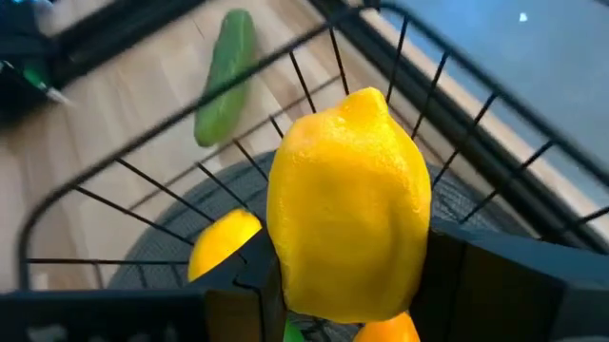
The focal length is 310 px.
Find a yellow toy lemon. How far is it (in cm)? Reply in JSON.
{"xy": [349, 202], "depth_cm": 7.6}
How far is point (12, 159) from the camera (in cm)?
36.0
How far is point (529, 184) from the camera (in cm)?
21.8
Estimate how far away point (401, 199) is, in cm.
7.5
